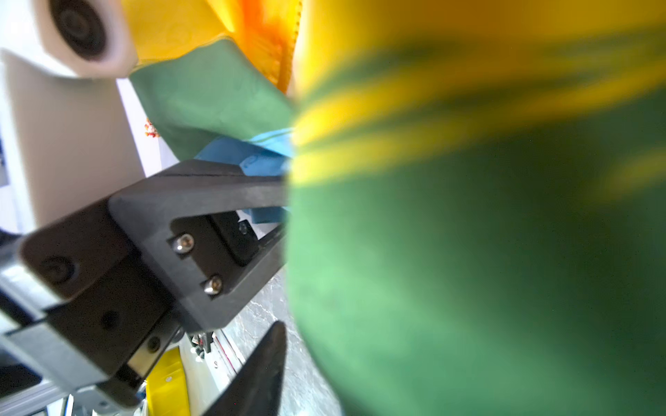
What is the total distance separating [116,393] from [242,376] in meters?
0.05

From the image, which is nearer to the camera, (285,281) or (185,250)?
(185,250)

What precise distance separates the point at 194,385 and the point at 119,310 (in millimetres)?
663

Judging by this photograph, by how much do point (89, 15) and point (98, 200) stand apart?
5.7 cm

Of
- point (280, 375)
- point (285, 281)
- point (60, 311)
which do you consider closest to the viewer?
point (60, 311)

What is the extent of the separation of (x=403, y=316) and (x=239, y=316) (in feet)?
0.78

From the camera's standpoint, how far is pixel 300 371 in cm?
15.9

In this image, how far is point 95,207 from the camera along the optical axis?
0.08m

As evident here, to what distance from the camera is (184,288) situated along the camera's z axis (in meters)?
0.09

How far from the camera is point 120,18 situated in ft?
0.28

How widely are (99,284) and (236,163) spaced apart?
0.06 meters

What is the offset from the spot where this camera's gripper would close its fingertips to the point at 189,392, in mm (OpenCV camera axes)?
(-402, 445, 548)

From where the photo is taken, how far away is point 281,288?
16.6cm

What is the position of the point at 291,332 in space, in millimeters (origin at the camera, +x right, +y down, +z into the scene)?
(-31, 86, 162)

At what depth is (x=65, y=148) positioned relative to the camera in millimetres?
75

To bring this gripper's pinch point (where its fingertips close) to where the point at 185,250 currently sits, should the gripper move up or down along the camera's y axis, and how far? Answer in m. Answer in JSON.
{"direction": "up", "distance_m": 0.033}

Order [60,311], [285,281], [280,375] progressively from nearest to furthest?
[60,311] < [280,375] < [285,281]

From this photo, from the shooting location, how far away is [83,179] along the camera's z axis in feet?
0.26

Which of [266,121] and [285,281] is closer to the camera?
[266,121]

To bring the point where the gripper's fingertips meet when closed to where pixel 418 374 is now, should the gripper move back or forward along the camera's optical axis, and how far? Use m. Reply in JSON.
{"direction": "back", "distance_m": 0.036}

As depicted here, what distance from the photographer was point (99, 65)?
7.9cm

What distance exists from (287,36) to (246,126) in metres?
0.04

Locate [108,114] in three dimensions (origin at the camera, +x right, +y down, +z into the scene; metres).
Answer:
(-0.083, -0.030, 0.085)

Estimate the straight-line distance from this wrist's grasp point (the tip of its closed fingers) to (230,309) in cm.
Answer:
4.5

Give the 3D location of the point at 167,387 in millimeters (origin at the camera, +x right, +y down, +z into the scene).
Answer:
(-435, 454, 604)

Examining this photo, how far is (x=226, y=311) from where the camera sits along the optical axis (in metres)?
0.10

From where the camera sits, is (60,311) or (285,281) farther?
(285,281)
